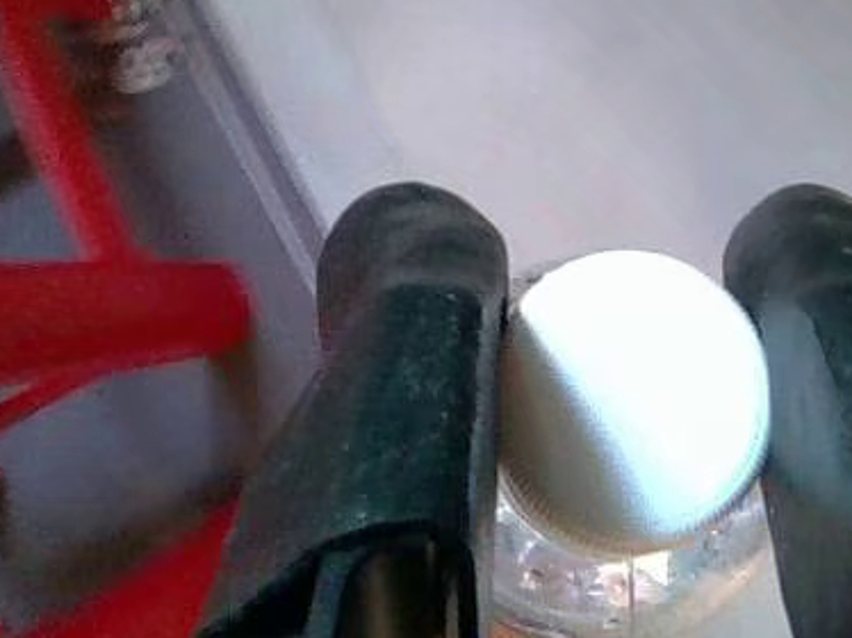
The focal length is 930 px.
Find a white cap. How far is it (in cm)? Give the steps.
Pixel: (632, 431)
Edges: (631, 553), (639, 252)
Apparent size = sqrt((639 - 631)^2 + (553 - 252)^2) = 301 px
Real size ≈ 2.6 cm
Distance from the camera = focal length * real size / apparent size = 930 * 2.6 / 301 = 8.0 cm
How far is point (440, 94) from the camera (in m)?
0.71
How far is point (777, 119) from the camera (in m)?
0.64
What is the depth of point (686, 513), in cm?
7.7
